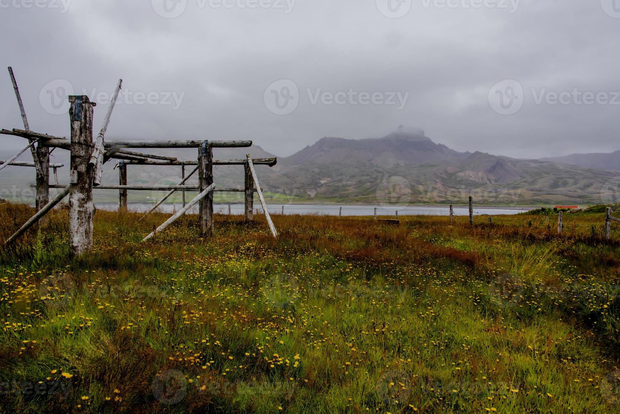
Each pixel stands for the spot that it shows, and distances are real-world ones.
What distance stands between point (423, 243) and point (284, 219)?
7635 millimetres

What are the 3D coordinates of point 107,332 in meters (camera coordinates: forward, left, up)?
(3.25, 2.31, -1.43)

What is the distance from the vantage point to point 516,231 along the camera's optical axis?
1319 centimetres

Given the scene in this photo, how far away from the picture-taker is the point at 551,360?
369 centimetres

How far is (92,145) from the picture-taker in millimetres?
6316

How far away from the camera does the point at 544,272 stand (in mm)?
7090

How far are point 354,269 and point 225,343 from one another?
4.12m

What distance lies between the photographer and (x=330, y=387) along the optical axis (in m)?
3.03

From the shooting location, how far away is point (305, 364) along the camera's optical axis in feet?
10.6

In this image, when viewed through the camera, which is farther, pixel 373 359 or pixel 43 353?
pixel 373 359

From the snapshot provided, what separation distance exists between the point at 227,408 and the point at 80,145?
20.8 ft

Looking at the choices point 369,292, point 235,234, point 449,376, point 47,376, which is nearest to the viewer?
point 47,376

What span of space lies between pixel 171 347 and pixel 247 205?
10.6 metres

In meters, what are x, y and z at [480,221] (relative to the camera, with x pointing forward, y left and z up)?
(23.67, -14.13, -1.24)

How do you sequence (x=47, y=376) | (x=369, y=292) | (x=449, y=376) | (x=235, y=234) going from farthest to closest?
(x=235, y=234)
(x=369, y=292)
(x=449, y=376)
(x=47, y=376)

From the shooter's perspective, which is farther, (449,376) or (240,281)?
(240,281)

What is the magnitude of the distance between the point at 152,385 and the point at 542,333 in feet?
18.0

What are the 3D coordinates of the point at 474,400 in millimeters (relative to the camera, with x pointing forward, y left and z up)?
(2902, -1668, -1968)

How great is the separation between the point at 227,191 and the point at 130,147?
4.90 meters

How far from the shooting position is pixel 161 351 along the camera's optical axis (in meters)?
3.05

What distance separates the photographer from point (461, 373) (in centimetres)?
336

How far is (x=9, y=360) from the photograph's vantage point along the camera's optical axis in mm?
2609
